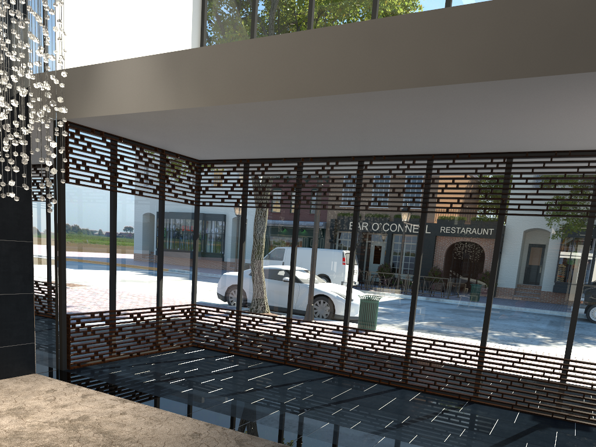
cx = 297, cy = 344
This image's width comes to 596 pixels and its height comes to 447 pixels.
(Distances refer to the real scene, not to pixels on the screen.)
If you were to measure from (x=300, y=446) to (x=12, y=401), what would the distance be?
9.05 feet

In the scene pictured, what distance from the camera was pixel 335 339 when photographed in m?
6.73

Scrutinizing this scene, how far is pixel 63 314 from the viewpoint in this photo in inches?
230

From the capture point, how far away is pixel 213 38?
7085 millimetres

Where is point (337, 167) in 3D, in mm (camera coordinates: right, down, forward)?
(509, -2251, 6413)

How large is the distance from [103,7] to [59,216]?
97.2 inches

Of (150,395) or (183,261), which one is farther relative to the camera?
(183,261)

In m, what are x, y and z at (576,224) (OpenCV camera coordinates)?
(2.89, -1.24, 5.22)

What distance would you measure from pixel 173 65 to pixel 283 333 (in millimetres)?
3539

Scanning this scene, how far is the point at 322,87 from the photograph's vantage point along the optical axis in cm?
394

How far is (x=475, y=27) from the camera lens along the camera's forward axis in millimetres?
3361

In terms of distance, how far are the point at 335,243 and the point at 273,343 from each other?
1649 mm

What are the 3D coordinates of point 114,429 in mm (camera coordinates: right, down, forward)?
(-1537, 715, 4215)

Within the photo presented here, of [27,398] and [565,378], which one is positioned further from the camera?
[565,378]

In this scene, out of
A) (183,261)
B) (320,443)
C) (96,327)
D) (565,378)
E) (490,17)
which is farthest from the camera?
(183,261)

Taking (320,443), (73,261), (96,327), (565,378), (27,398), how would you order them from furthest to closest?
(96,327)
(73,261)
(565,378)
(27,398)
(320,443)

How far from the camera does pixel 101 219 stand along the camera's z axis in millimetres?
6164

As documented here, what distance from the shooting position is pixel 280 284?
7.04 meters

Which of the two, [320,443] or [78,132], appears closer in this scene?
[320,443]

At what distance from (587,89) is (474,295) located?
2683 millimetres

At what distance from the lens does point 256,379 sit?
6.22 m

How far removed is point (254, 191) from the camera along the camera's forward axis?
6988mm

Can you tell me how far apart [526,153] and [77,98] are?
476cm
